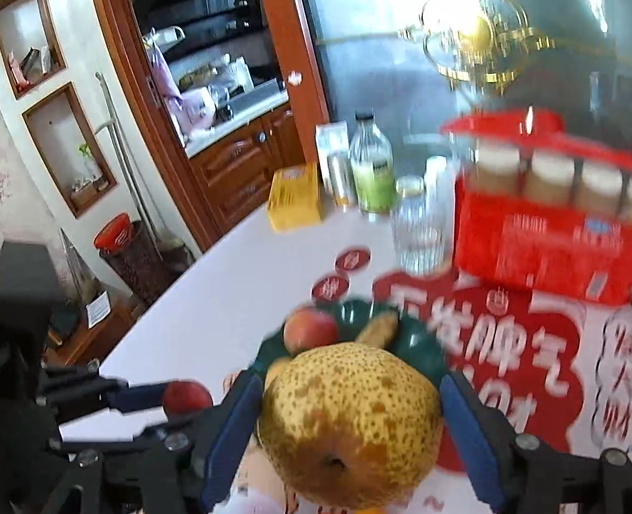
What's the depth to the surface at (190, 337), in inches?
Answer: approx. 20 inches
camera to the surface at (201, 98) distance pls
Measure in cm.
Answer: approx. 132 centimetres
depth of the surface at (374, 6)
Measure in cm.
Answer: approx. 45 centimetres
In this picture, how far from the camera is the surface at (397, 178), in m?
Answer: approx. 0.58 metres
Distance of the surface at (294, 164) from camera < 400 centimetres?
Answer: yes
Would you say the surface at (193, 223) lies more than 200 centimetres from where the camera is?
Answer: no
